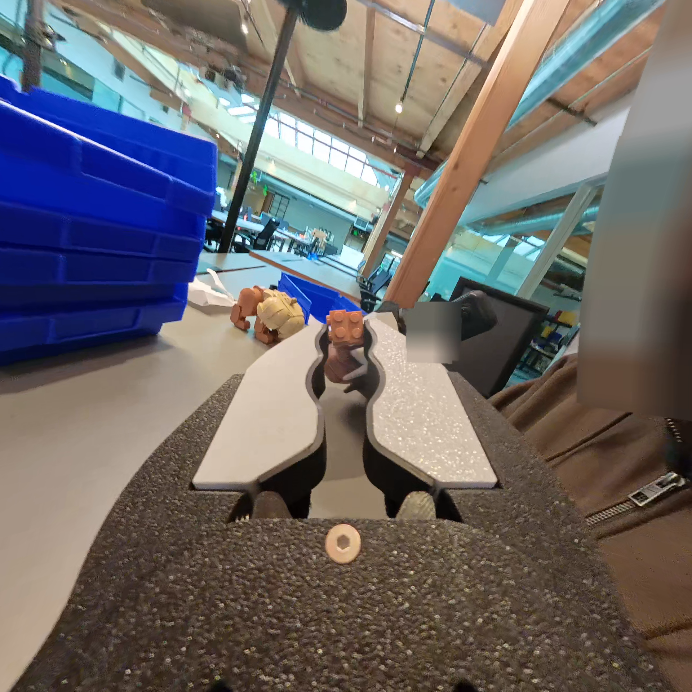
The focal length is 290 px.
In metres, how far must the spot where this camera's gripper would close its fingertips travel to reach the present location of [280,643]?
0.116

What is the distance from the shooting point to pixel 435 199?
1.619 metres

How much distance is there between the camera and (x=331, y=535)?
0.051 m

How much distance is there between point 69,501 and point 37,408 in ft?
0.285

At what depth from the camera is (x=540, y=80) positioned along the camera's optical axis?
2.075 metres

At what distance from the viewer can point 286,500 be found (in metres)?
0.073

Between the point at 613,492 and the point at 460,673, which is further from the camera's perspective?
the point at 613,492

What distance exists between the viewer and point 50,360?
248 mm

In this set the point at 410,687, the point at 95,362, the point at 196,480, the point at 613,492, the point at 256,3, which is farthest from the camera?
the point at 256,3

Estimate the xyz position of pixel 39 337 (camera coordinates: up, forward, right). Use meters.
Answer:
(0.006, 0.220, -0.233)

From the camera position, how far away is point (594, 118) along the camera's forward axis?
2.782 meters

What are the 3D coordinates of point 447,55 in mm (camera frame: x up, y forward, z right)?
(3343, 3339, 1163)

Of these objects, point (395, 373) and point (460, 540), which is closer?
point (460, 540)

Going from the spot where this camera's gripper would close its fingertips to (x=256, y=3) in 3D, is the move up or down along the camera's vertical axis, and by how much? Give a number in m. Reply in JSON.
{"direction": "up", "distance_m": 4.548}

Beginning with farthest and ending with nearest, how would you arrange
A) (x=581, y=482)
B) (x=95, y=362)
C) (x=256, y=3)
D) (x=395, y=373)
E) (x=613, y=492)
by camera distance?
(x=256, y=3) > (x=95, y=362) > (x=581, y=482) > (x=613, y=492) > (x=395, y=373)

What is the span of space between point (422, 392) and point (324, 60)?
615.2 centimetres

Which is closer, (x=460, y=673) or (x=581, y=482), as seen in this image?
(x=460, y=673)

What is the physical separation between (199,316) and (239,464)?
17.67 inches

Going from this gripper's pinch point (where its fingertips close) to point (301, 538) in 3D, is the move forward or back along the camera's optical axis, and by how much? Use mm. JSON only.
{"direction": "back", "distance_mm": 94}

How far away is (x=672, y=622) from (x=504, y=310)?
30.08 inches

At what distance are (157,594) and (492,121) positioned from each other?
201.2 cm

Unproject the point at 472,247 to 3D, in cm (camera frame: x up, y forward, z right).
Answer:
(169.8, 498.3, 217.4)

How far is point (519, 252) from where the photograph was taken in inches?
166.57

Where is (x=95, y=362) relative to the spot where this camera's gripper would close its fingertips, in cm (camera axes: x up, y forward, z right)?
(-2.5, 12.7, -23.3)

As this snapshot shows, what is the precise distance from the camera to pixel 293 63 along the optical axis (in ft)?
15.027

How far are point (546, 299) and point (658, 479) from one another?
5.793 metres

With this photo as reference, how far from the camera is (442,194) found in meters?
1.580
